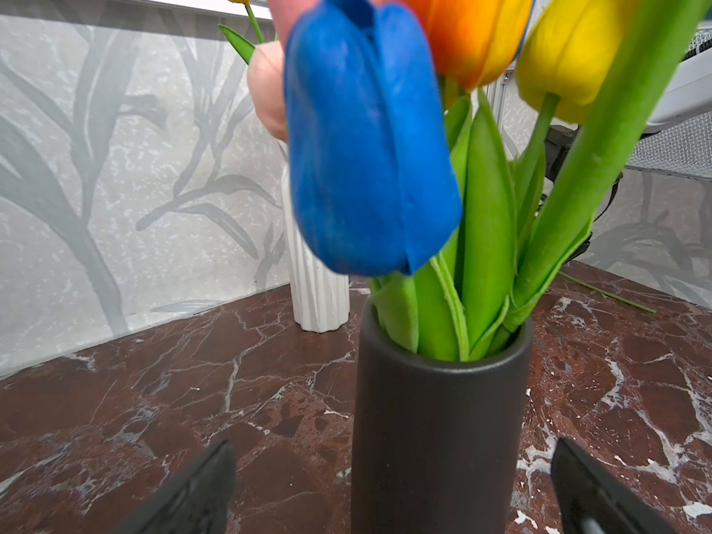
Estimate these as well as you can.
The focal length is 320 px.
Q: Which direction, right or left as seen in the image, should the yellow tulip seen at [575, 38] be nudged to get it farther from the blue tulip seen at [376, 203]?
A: right
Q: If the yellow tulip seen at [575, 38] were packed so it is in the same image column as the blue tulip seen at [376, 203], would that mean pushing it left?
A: yes
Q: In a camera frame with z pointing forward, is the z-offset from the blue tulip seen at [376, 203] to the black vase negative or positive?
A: positive
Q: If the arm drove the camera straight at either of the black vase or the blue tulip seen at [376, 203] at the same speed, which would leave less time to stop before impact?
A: the blue tulip
